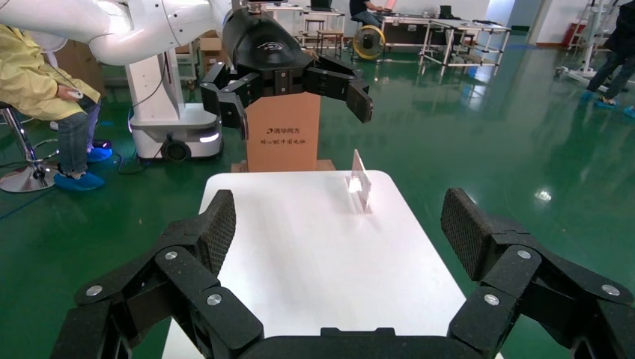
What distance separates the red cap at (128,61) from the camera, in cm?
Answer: Not in the image.
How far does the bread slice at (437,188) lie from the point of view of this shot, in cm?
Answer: Not in view.
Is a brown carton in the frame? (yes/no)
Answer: Yes.
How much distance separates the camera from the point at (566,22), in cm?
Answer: 530
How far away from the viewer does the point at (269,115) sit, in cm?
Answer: 149
